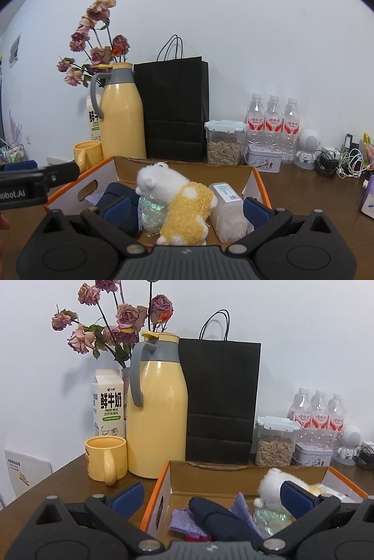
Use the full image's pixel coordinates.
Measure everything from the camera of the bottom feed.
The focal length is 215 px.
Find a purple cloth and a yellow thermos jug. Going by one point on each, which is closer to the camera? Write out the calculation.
Purple cloth: at (183, 521), depth ≈ 26.9 cm
Yellow thermos jug: at (157, 414), depth ≈ 42.3 cm
Compare the depths: 26.9 < 42.3
Answer: purple cloth
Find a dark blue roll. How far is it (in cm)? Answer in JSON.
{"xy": [214, 518], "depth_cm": 24.8}
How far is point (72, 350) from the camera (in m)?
0.642
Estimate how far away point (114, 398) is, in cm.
50.9
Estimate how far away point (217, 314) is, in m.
0.598
